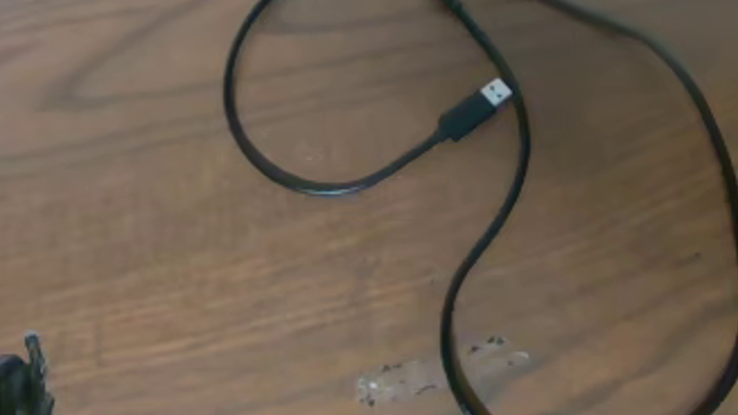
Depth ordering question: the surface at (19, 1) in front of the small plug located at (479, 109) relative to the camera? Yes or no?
No.

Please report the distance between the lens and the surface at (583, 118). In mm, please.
367 millimeters.

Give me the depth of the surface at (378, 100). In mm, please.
392 millimeters.

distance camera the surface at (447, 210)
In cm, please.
36.7 centimeters.

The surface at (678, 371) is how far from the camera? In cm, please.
32.5 centimeters.

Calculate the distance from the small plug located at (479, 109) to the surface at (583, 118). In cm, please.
5.3 centimeters.

